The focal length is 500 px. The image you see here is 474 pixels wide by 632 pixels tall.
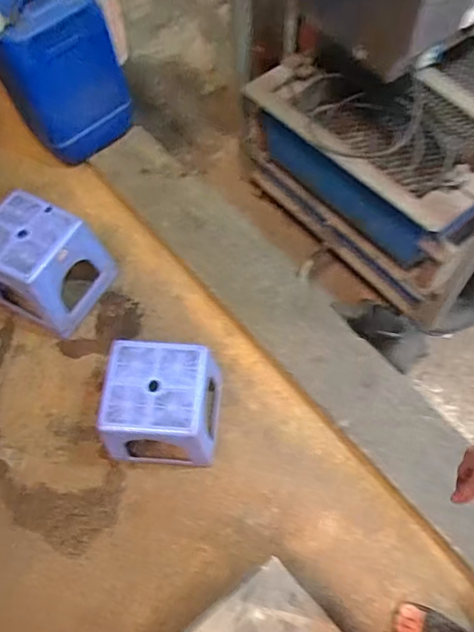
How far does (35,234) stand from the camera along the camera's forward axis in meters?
1.287

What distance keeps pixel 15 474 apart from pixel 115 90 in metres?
1.122

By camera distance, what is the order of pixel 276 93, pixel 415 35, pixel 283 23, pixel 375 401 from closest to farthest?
pixel 415 35, pixel 375 401, pixel 276 93, pixel 283 23

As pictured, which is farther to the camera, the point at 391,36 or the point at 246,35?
the point at 246,35

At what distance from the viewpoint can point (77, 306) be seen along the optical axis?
1365 millimetres

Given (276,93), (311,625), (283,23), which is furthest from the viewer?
(283,23)

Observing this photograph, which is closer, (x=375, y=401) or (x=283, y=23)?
(x=375, y=401)

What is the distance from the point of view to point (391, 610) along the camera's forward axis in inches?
40.47

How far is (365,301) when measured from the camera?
153.3 centimetres

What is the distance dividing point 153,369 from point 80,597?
54.3 centimetres

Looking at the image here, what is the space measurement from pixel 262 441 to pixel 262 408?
0.083 meters

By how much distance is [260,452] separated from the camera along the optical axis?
1.215m

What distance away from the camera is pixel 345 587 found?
1.057m

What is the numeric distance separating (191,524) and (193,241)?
0.772 m

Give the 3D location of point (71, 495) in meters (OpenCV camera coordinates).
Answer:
(-0.403, 0.439, 1.197)

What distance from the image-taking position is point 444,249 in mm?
1217

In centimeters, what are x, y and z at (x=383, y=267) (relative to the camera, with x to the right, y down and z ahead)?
(40.0, -12.6, 138.2)

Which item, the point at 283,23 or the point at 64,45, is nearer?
the point at 64,45

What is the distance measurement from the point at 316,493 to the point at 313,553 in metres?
0.138

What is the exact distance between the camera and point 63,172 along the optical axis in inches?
64.62

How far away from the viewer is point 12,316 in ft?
4.800

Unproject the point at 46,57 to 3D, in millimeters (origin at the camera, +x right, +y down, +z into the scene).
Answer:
(-504, -675, 1446)

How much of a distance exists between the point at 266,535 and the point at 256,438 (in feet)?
0.762
